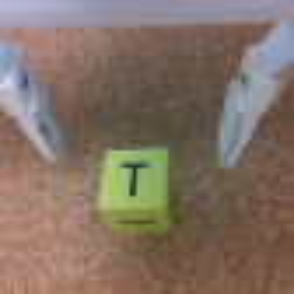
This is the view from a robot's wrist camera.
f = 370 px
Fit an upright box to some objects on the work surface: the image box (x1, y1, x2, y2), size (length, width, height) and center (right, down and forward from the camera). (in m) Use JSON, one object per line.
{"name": "yellow letter cube", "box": [98, 147, 172, 234], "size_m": [0.036, 0.035, 0.035], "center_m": [-0.004, 0.025, 0.202]}

